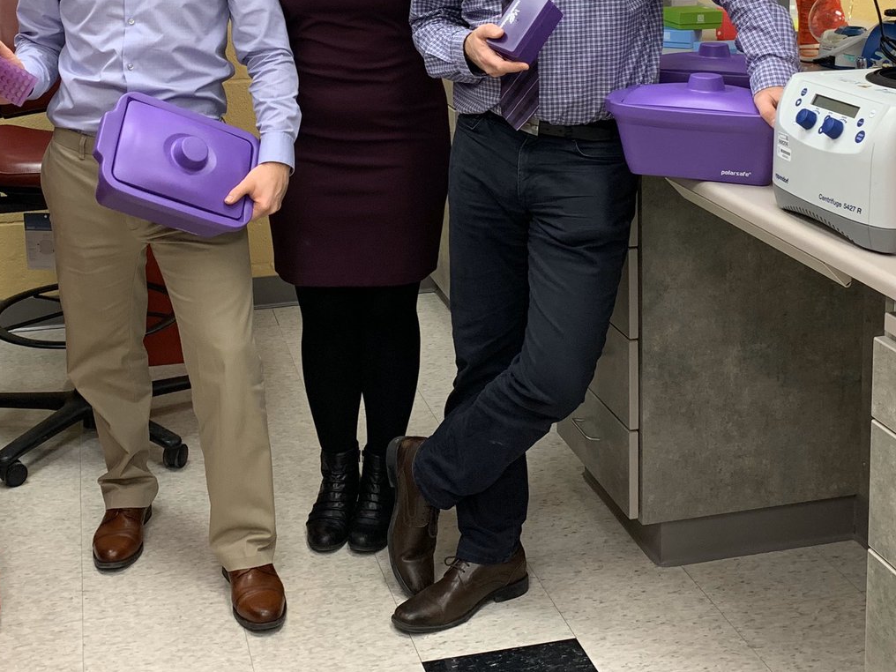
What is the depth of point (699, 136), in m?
1.906
